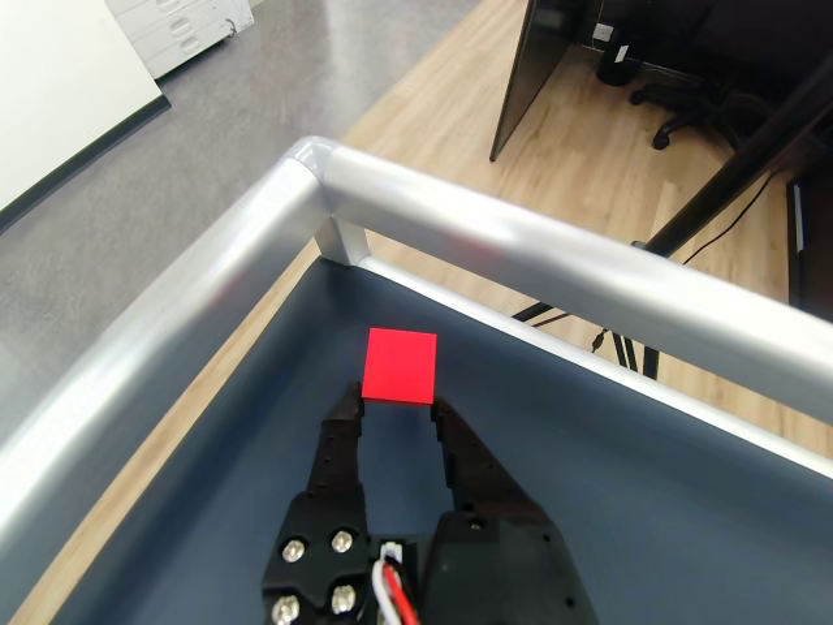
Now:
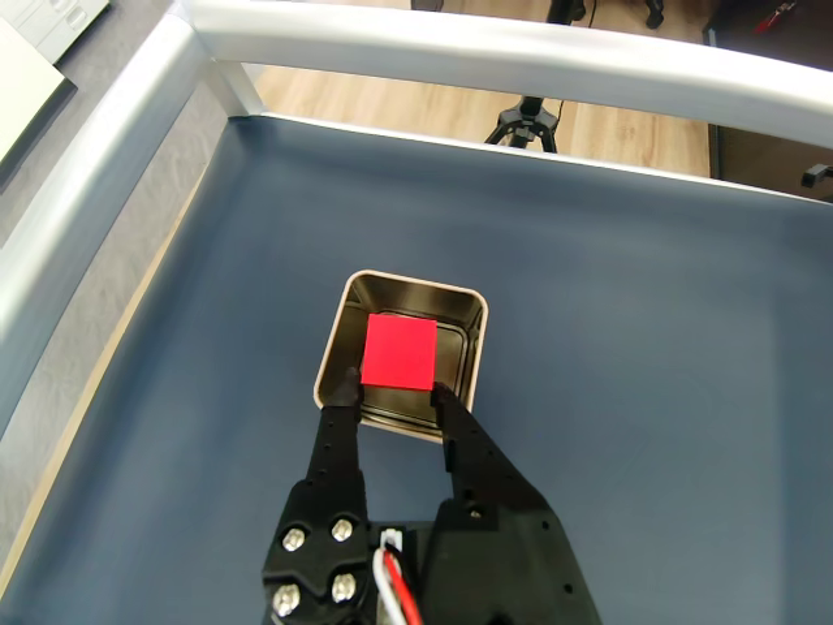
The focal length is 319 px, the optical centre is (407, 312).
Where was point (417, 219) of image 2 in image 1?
[582, 499]
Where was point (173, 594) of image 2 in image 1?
out of view
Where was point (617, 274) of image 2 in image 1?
out of view
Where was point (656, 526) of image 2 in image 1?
out of view
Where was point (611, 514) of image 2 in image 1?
out of view
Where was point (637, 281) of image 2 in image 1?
out of view
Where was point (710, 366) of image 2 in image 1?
out of view
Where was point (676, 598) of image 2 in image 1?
out of view
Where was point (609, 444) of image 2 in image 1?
out of view
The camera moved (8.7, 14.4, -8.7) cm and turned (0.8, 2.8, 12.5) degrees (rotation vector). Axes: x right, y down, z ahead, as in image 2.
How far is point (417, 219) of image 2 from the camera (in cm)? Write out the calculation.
Same point in image 1: (582, 499)
Lens distortion: small
With the camera's turn undone = (582, 499) rotated by (-0.8, -2.8, -12.5) degrees = (599, 460)
Parallax in y = 460 - 219 = 241 px
Pixels from centre = 460 - 312 = 148 px
Depth = (focal length × move down - pixels from centre × move ahead) / parallax = (319 × 14.4 - 148 × (-8.7)) / 241 = (4593.6 - (-1287.6)) / 241 = 5881.2 / 241 = 24.4 cm
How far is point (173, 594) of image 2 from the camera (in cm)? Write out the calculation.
Same point in image 1: out of view, so can't triangulate
Depth ≈ 18.4 cm
